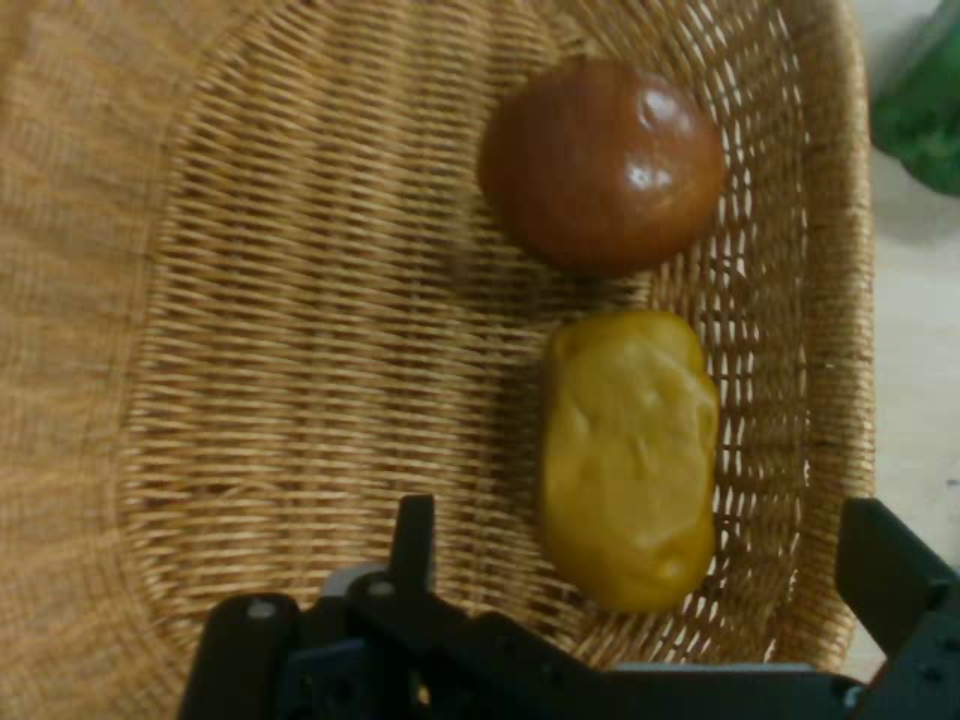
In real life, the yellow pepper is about 0.091m long.
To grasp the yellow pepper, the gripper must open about 0.050m.
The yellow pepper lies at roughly 0.262m from the camera.
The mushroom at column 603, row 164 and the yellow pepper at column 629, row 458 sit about 0.087m from each other.
